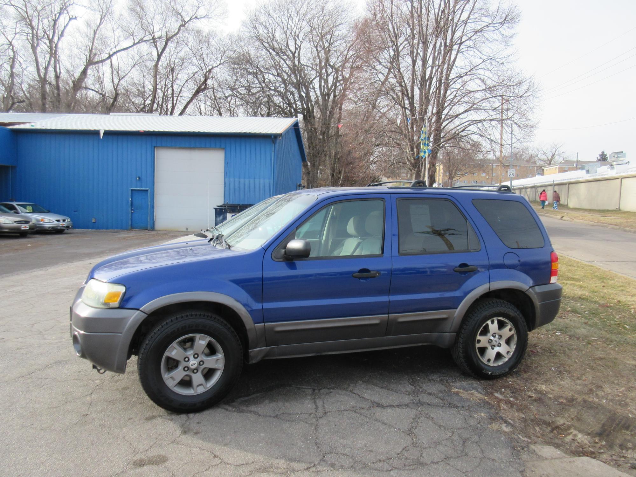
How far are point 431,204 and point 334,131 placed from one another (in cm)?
4186

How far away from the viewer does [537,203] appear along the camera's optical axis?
42.4 meters

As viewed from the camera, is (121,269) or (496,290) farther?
(496,290)

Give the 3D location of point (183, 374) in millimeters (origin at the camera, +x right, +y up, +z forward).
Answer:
(-1031, -1043, 3322)

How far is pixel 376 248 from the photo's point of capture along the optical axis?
381cm

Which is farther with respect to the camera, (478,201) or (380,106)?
(380,106)

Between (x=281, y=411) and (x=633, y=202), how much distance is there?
32.4 metres

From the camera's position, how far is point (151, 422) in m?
3.22

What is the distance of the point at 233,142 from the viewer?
21.2m

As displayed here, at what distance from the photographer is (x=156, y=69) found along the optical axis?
42656 millimetres

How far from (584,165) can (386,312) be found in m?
50.1

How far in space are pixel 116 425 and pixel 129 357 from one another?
18.9 inches

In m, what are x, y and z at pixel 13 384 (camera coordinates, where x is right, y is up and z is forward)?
(-2.66, -1.27, 3.79)

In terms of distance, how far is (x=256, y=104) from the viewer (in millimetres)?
41750

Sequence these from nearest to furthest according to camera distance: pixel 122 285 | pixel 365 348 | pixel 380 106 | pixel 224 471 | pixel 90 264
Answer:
pixel 224 471, pixel 122 285, pixel 365 348, pixel 90 264, pixel 380 106

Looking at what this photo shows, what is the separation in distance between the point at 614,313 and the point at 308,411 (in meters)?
5.21

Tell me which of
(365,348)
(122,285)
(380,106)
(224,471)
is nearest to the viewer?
(224,471)

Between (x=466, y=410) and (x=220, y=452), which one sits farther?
(x=466, y=410)

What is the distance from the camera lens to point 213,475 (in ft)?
8.62

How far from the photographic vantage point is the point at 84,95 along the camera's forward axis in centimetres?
4297

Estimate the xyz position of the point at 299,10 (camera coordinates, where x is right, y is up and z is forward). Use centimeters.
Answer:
(-180, 2241, 4269)

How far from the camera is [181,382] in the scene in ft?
11.1

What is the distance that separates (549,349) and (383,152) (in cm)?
2293
